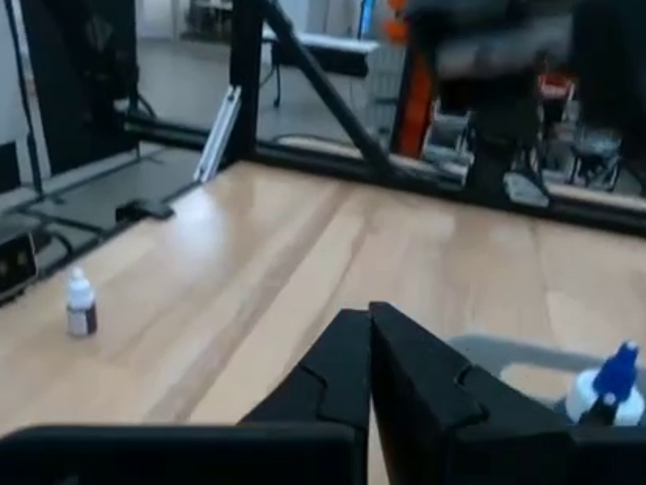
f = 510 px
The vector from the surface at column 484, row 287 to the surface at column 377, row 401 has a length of 432 millimetres.
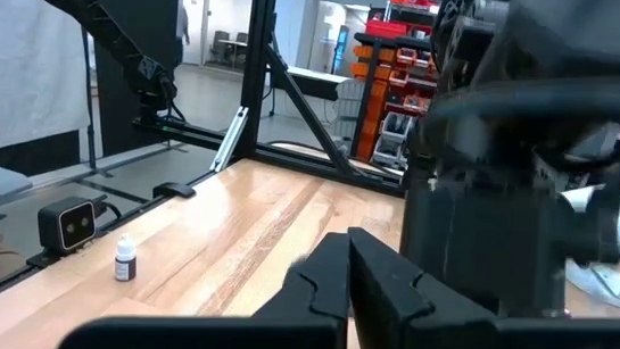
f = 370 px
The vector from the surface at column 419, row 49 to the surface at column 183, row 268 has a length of 2317 millimetres.
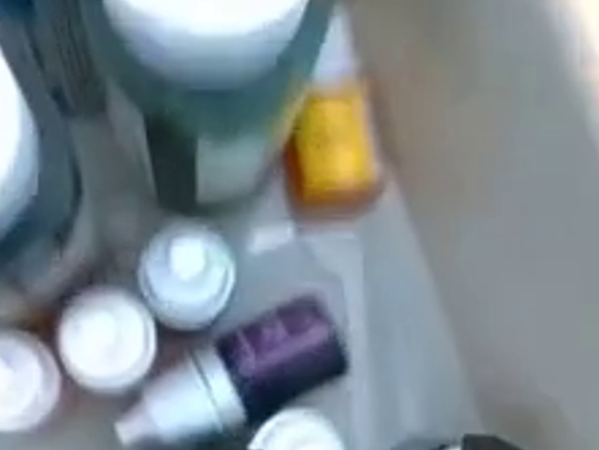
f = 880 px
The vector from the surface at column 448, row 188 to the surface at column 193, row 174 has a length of 56 millimetres.
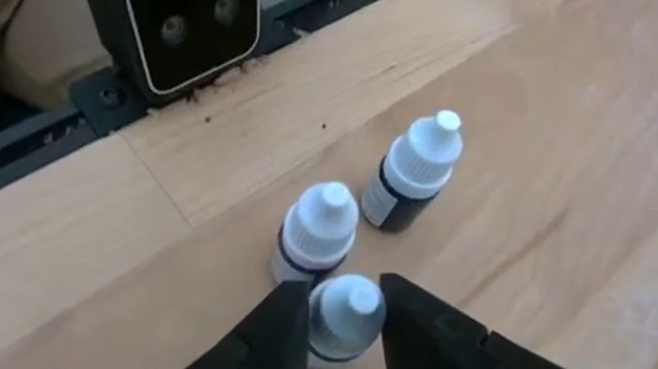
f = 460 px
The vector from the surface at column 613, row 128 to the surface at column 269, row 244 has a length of 147 millimetres.
